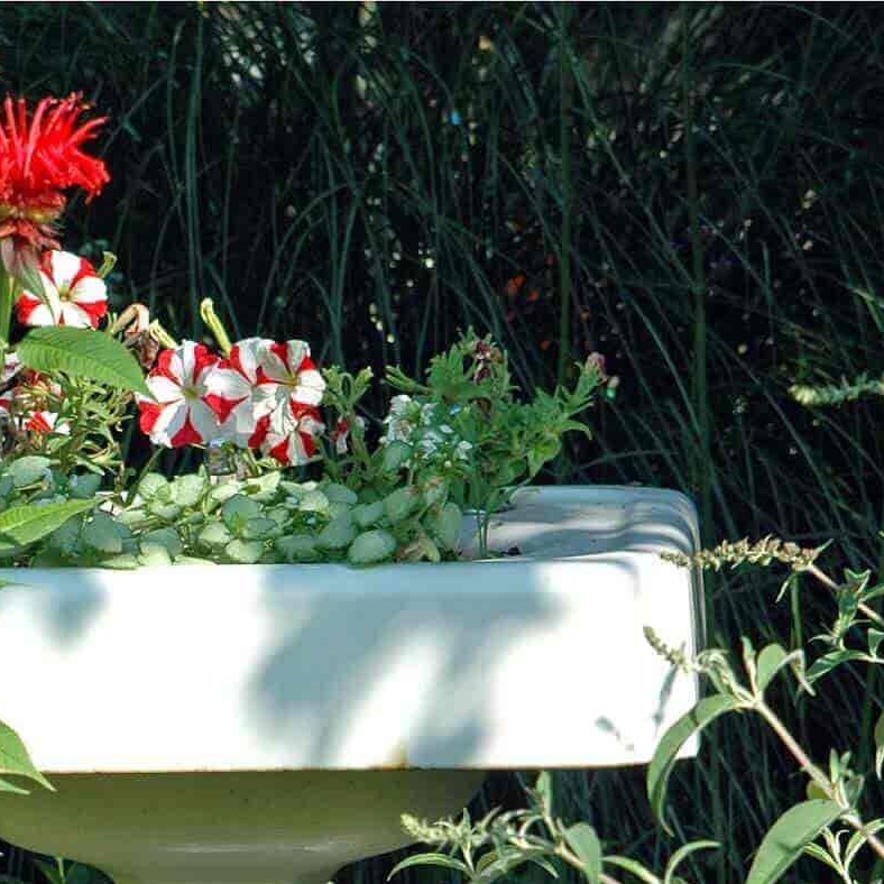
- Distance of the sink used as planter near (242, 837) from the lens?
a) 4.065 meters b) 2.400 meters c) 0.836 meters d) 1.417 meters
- b
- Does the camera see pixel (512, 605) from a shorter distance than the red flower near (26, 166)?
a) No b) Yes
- a
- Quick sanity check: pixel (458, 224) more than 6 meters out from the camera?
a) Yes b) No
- b
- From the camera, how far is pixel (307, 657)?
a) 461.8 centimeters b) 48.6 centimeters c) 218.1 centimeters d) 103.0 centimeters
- c
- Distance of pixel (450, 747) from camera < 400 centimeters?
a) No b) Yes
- b
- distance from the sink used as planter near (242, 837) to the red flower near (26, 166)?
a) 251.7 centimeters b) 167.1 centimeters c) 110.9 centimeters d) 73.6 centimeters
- d
